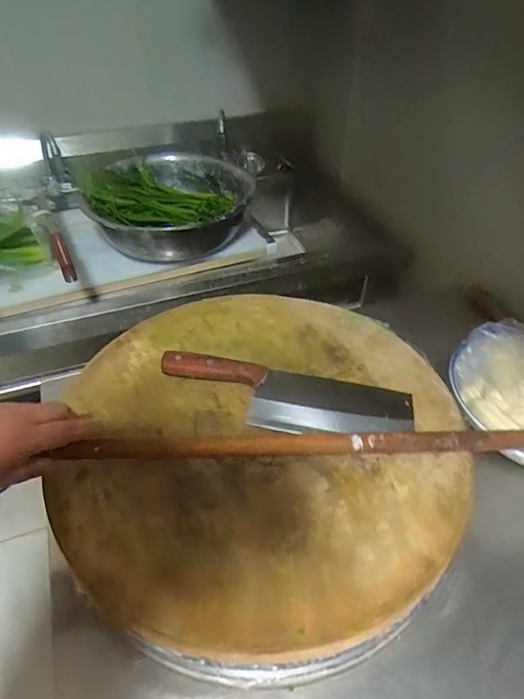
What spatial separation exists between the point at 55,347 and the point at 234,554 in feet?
2.041

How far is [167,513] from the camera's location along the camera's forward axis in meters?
0.480

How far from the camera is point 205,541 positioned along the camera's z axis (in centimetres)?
45.3

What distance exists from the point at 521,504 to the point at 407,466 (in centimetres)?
22.0

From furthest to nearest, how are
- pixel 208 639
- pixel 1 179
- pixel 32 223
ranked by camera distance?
1. pixel 1 179
2. pixel 32 223
3. pixel 208 639

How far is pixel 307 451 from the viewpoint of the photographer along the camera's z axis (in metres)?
0.492

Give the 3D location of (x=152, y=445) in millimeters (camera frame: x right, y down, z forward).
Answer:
(-111, 97, 486)

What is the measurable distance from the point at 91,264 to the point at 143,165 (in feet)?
0.835

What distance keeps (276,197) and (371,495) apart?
1052 millimetres

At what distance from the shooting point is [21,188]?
112.6cm

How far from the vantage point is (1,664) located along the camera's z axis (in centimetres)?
115.2

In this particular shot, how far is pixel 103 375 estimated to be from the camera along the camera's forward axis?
0.593 m

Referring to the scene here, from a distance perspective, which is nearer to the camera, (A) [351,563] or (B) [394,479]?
(A) [351,563]

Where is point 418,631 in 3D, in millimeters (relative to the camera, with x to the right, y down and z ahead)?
(161, 289, 490)

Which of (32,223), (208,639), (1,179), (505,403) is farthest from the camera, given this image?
(1,179)

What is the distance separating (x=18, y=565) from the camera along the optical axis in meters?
1.308

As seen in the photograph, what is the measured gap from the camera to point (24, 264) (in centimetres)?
92.9

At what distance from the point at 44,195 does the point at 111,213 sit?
225mm

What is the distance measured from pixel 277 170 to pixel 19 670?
1.402m

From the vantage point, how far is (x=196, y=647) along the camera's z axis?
0.391 meters

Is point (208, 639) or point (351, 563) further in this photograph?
point (351, 563)

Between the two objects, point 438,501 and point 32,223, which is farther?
point 32,223

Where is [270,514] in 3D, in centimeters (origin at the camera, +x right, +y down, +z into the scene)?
(0.8, 16.1, 46.7)
